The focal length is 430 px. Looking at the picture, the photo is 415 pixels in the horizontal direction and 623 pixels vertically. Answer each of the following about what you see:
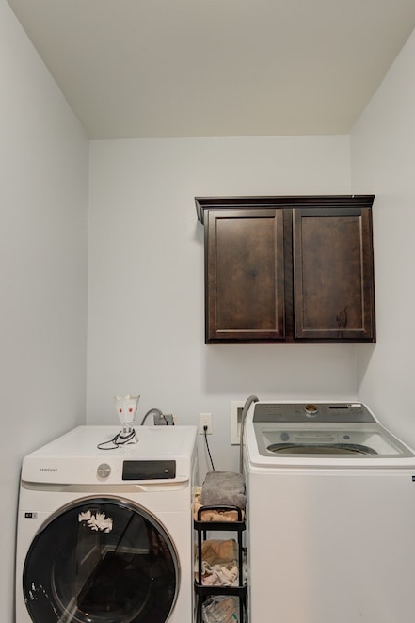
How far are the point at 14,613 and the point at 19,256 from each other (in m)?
1.26

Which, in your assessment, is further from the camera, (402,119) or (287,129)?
(287,129)

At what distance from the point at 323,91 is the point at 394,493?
1.76 metres

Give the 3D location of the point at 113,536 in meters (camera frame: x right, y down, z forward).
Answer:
(-0.33, 0.79, 1.47)

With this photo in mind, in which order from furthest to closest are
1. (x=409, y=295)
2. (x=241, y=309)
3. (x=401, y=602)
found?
(x=241, y=309), (x=409, y=295), (x=401, y=602)

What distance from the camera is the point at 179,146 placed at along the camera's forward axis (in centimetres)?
246

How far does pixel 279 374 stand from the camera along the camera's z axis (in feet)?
7.73

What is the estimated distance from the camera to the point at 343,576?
1388mm

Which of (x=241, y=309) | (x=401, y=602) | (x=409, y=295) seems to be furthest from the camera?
(x=241, y=309)

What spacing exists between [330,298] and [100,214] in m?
1.36

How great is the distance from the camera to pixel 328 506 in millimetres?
1406

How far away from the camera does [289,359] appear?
2.36 metres

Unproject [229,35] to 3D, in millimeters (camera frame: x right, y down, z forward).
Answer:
(82, -1062, 1674)

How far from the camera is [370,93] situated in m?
2.08

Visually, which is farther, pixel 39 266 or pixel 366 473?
pixel 39 266

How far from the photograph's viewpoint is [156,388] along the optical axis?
2362 millimetres

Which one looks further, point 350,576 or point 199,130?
point 199,130

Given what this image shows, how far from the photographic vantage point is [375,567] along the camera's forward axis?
4.55ft

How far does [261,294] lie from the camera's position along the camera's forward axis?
211 cm

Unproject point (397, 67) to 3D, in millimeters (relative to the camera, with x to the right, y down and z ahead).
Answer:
(784, -1007, 1805)

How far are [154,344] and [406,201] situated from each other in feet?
4.65

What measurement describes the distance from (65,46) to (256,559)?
2051 mm

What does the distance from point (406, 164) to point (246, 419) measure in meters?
1.30
